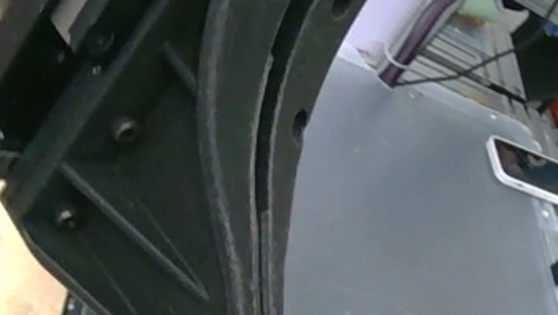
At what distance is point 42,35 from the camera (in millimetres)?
163

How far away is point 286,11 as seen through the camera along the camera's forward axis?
6.65 inches

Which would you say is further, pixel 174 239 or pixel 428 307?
pixel 428 307

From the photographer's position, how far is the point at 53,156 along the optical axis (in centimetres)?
16.8

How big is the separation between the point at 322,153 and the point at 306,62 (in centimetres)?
54.1

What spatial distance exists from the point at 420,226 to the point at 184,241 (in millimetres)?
572

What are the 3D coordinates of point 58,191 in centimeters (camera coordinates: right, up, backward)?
(-5.2, -0.9, -17.3)

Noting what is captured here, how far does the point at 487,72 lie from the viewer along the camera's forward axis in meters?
1.013

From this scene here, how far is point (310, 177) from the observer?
679 millimetres

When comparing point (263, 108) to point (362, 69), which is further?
point (362, 69)

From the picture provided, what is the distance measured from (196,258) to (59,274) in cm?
3.6

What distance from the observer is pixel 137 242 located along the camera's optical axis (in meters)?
0.168

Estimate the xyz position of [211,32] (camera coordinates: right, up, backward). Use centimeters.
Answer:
(-1.3, 2.5, -14.9)

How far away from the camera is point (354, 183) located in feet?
2.315

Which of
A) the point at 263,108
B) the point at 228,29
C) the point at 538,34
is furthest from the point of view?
the point at 538,34

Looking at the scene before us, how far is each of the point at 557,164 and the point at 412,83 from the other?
0.237 meters

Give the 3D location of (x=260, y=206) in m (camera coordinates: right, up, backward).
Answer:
(-0.004, -0.012, -0.168)

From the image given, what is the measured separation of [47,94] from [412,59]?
0.731 metres

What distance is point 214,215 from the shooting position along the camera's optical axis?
0.158 m

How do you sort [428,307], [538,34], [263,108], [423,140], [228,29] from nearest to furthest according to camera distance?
[228,29] < [263,108] < [428,307] < [423,140] < [538,34]

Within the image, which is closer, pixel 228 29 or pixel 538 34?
pixel 228 29

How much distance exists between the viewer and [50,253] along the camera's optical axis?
0.569ft

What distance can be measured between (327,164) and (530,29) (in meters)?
0.826
